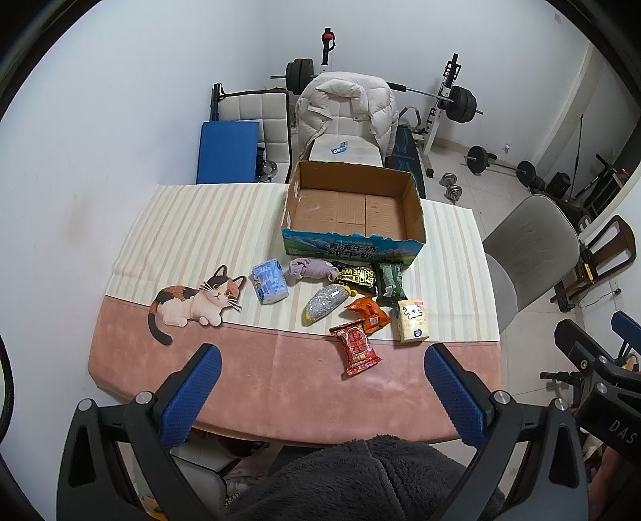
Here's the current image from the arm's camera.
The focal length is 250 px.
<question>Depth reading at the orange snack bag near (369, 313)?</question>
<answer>54 cm</answer>
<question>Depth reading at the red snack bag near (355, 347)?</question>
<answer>50 cm</answer>
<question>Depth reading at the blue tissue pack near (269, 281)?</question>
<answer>57 cm</answer>
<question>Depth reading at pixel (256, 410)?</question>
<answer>45 cm</answer>
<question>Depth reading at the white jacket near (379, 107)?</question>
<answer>124 cm</answer>
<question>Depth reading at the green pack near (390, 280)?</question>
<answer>58 cm</answer>
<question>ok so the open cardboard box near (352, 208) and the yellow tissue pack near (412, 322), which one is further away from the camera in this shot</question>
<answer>The open cardboard box</answer>
